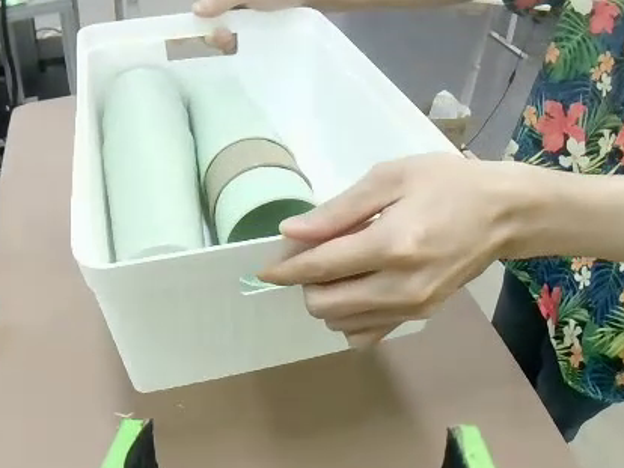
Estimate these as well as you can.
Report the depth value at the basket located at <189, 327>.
~0.364 m
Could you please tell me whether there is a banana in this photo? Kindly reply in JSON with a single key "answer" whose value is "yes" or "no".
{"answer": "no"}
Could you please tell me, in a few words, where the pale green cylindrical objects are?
Inside the white basket
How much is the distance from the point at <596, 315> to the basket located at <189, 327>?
~0.491 m
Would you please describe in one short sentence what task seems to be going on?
A person is handling a white basket with pale green cylinders in it over a table.
